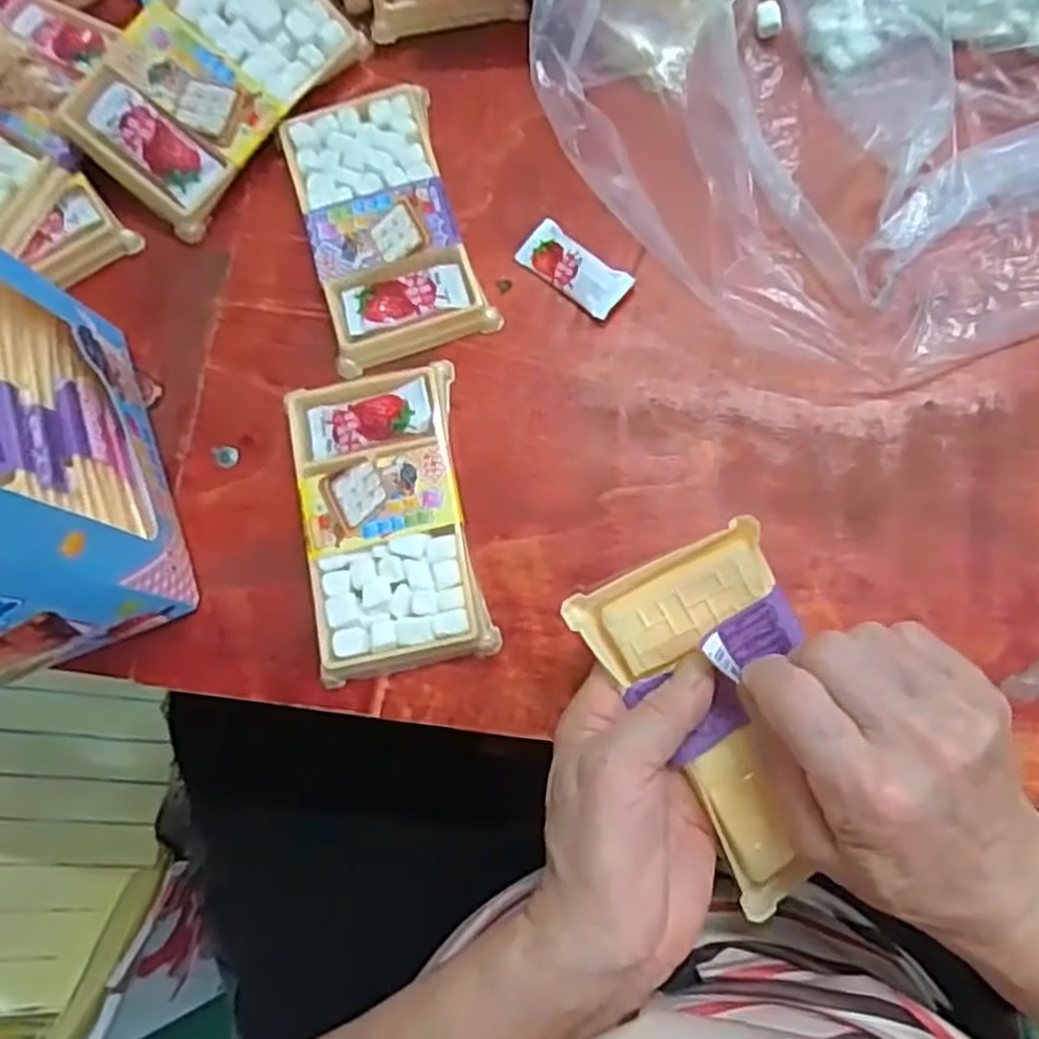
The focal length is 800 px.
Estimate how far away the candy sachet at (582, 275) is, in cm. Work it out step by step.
Edges: (529, 235), (620, 302)
Physical size ≈ 5.4 cm
Size in pixels = √((620 − 529)² + (302 − 235)²) = 113 px
Distance from the camera = focal length × physical size / size in pixels = 800 × 5.4 / 113 = 38.2 cm
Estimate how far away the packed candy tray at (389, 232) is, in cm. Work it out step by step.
Edges: (337, 104), (419, 354)
Physical size ≈ 12.7 cm
Size in pixels = √((419 − 337)² + (354 − 104)²) = 263 px
Distance from the camera = focal length × physical size / size in pixels = 800 × 12.7 / 263 = 38.6 cm
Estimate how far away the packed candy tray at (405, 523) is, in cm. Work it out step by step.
Edges: (364, 376), (416, 667)
Physical size ≈ 13.3 cm
Size in pixels = √((416 − 364)² + (667 − 376)²) = 296 px
Distance from the camera = focal length × physical size / size in pixels = 800 × 13.3 / 296 = 35.9 cm
